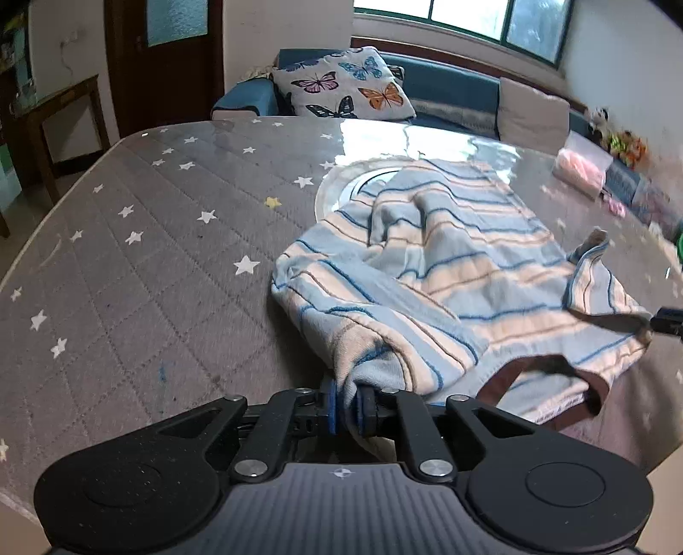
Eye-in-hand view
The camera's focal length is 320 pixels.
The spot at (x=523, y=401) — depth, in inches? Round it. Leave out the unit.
8
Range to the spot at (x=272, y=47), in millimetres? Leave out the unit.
1417
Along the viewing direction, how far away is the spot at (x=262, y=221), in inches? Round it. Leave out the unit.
12
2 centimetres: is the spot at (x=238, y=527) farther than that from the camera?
yes
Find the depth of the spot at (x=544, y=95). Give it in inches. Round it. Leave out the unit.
56
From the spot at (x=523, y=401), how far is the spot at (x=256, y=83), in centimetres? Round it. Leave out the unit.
161
